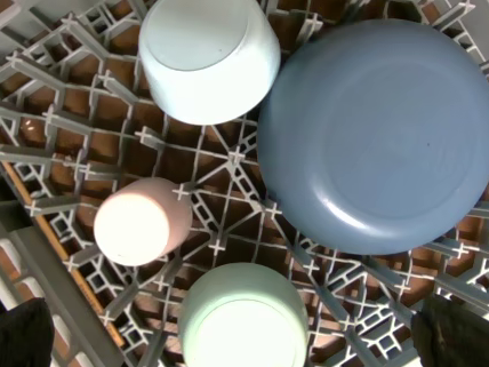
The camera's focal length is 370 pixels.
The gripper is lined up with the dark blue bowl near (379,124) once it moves 11.1 cm right and 0.4 cm up.
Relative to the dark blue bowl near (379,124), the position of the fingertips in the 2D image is lower.
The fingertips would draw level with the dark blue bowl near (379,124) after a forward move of 19.8 cm.
